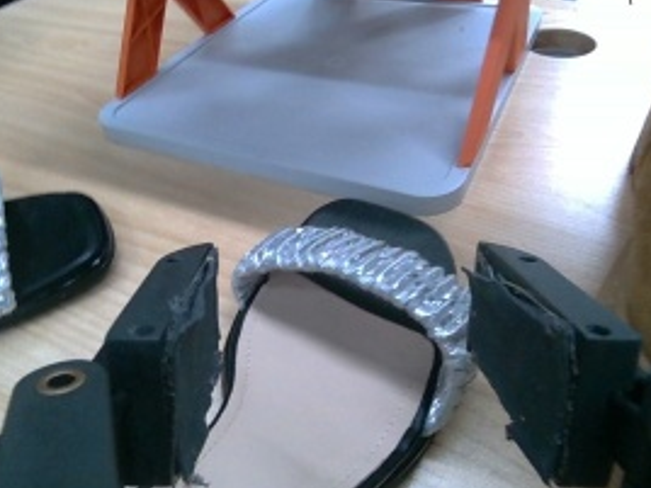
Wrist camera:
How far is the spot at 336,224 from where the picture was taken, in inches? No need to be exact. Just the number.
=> 9
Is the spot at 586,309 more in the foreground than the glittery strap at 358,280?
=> yes
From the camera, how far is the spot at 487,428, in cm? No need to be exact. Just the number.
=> 18
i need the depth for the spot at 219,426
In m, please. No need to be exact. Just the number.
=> 0.17
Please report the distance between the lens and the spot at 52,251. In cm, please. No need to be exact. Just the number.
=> 24
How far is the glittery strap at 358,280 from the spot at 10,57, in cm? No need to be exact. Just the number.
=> 43
